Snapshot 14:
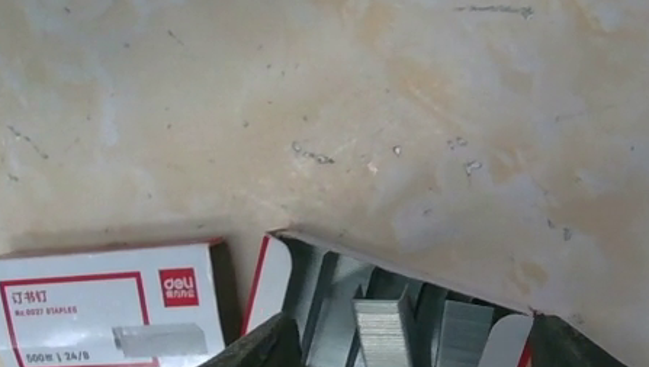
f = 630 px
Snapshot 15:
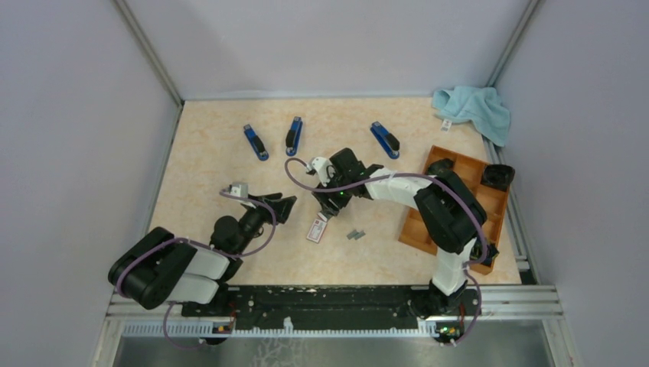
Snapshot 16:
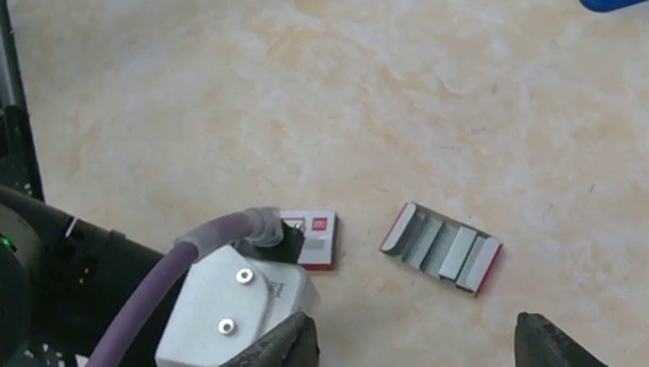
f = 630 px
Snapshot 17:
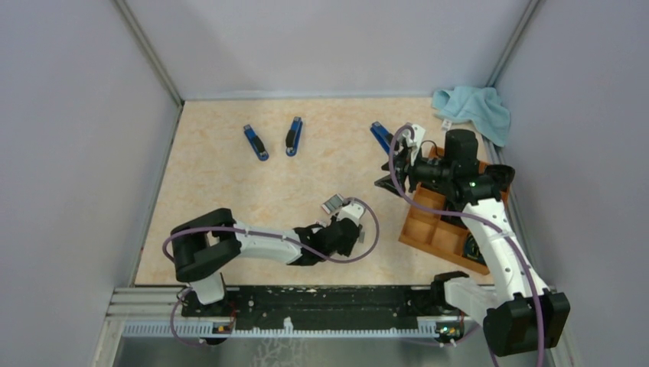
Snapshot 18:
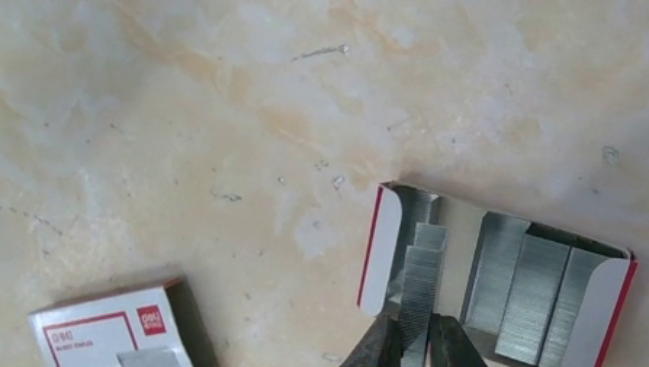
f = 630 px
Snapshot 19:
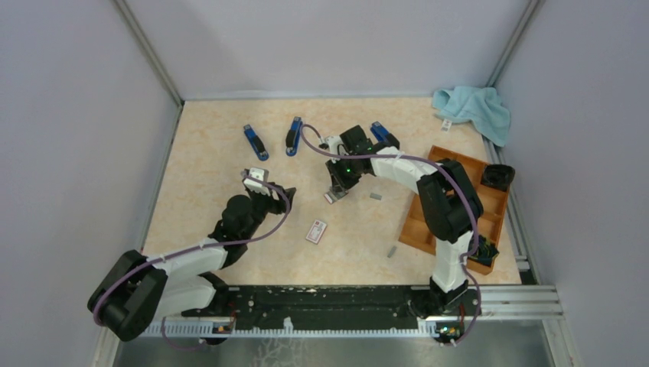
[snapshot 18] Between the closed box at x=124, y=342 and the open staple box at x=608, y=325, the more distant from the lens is the closed box.
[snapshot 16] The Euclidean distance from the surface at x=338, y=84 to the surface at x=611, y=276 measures 24.7 centimetres.
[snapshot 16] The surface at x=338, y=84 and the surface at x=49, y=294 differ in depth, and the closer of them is the surface at x=49, y=294.
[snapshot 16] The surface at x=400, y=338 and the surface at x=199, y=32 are 31.2 centimetres apart.
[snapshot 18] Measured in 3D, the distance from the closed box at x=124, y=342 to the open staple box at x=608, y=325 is 16.3 centimetres.
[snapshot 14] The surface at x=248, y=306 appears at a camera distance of 16.5 centimetres.
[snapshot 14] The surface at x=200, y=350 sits 16.7 centimetres from the camera.
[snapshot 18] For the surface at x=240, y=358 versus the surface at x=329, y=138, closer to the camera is the surface at x=329, y=138.
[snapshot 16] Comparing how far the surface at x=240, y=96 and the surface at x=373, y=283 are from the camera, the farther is the surface at x=240, y=96.
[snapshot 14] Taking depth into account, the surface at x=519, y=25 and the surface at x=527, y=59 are 0.8 centimetres apart.
